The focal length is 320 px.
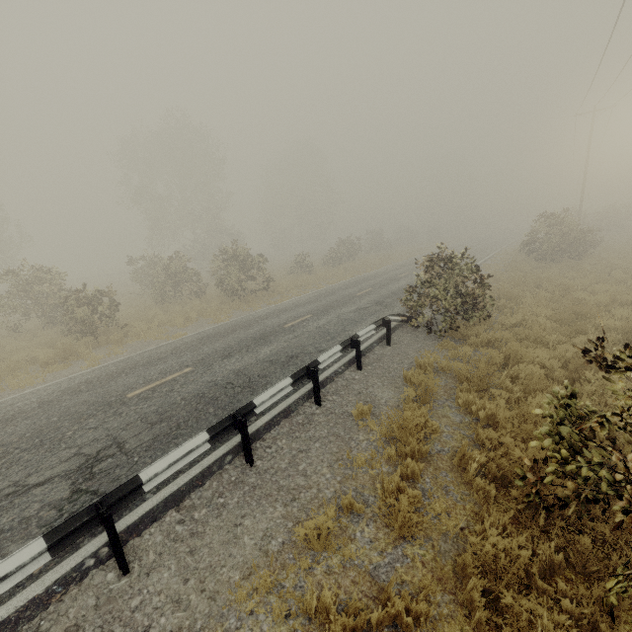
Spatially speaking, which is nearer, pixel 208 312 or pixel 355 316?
pixel 355 316

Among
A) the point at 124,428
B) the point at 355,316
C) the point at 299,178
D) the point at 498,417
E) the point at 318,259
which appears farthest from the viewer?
the point at 299,178

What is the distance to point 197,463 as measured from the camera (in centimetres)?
523

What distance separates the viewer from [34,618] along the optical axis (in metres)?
3.31

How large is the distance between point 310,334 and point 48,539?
327 inches

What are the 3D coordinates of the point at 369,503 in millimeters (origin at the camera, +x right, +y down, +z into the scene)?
(740, 2575, 4348)

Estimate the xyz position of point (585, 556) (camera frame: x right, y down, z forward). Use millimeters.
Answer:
(2852, 2549, 3350)

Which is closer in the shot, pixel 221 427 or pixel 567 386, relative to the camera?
pixel 567 386

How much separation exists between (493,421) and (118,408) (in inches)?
307

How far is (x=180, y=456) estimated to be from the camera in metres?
4.45

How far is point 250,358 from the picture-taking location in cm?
928

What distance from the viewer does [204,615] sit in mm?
3225

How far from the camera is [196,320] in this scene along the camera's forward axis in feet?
51.5

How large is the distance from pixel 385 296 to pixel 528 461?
12.4 m

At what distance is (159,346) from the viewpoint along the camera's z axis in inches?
464

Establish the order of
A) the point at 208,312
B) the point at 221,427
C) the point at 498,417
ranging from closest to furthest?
the point at 221,427 → the point at 498,417 → the point at 208,312

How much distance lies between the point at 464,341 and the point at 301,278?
14747 millimetres

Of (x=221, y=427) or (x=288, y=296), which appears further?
(x=288, y=296)

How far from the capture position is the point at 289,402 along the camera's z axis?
6.88 meters

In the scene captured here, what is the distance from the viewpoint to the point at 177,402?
714 cm
